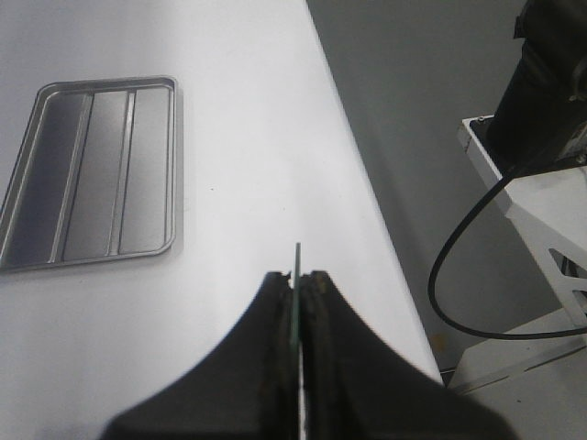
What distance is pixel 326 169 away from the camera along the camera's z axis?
43.6cm

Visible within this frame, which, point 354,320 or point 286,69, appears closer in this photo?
point 354,320

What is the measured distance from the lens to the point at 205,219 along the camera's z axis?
39.6 cm

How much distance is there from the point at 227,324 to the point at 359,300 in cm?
10.3

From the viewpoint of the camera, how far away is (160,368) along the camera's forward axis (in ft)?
1.038

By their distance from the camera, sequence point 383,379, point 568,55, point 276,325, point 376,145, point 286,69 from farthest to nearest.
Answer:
point 376,145 > point 286,69 > point 568,55 > point 276,325 > point 383,379

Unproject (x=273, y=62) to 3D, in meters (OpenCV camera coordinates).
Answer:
(-0.025, -0.165, 0.543)

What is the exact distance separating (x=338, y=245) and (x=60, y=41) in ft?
1.438

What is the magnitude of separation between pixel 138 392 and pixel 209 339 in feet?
0.187

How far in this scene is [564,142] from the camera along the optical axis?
1.272 ft

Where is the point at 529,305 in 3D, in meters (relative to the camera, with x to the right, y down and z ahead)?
(0.585, 0.264, 1.128)

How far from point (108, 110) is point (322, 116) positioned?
0.227 metres

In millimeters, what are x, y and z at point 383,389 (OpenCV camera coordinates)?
(12, 26, 63)

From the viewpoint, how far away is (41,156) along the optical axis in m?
0.436

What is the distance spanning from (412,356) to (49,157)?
371 millimetres

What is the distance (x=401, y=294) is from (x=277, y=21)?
1.348 ft

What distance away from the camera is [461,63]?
1732mm

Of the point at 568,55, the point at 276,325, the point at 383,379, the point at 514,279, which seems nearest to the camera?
the point at 383,379

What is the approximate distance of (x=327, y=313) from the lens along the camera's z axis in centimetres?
9.2

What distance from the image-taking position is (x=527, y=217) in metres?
0.404

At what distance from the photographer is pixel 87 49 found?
55.1 centimetres

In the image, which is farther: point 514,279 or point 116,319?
point 514,279

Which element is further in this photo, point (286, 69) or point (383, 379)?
point (286, 69)
